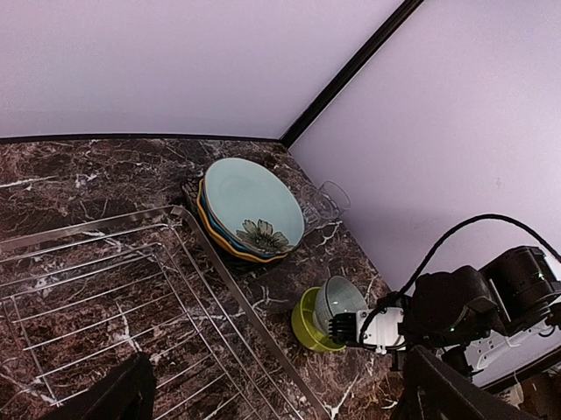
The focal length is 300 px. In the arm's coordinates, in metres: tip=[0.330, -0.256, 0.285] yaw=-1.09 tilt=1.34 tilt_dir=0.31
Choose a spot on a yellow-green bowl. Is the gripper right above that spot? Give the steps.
Yellow-green bowl: pixel (312, 339)
Going straight down, the gripper lands: below the picture
Offset right in the picture ≈ 0.220 m
Offset up in the picture ≈ 0.155 m
Picture right, in the arm's axes = (cos(yaw), sin(yaw)) = (cos(-1.09), sin(-1.09)) = (0.462, -0.887)
Picture up, in the arm's axes = (-sin(yaw), cos(yaw)) = (0.887, 0.462)
Move = offset right · picture right + offset up · picture up = 0.220 · (0.462, -0.887) + 0.155 · (0.887, 0.462) = (0.239, -0.124) m
New position = tip + move = (0.330, -0.256) + (0.239, -0.124) = (0.569, -0.380) m
Distance to move = √(0.239² + (-0.124)²) = 0.269 m
Lined up (within 0.02 m)? 0.269 ≥ 0.02, so no
